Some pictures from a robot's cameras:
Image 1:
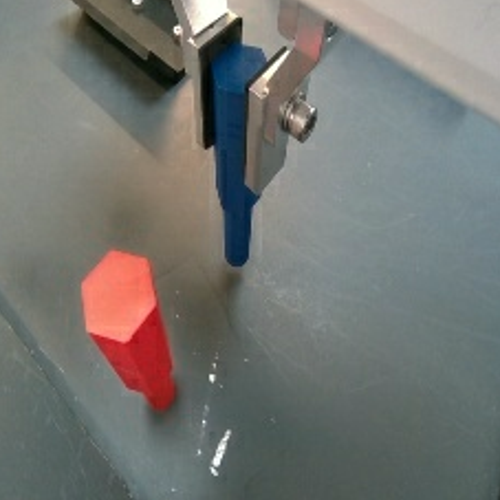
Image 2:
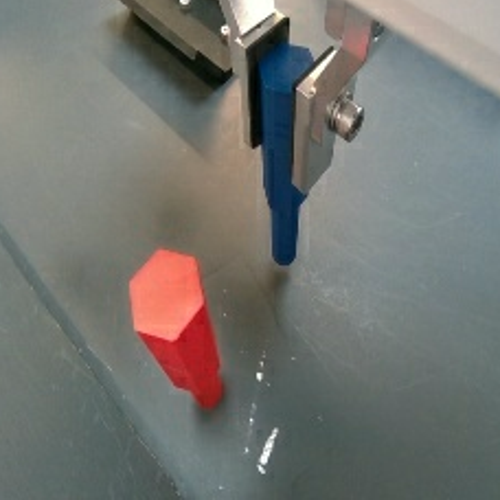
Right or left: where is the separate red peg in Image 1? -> left
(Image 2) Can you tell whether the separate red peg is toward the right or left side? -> left
